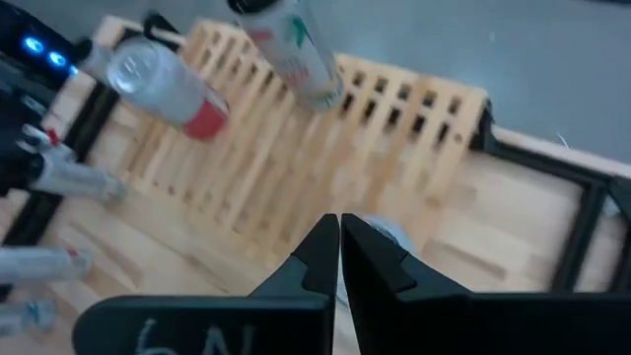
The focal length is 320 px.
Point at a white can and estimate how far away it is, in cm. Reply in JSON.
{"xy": [34, 264], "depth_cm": 51.3}
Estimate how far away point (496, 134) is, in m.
0.450
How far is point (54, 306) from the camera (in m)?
0.609
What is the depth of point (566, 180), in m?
0.417
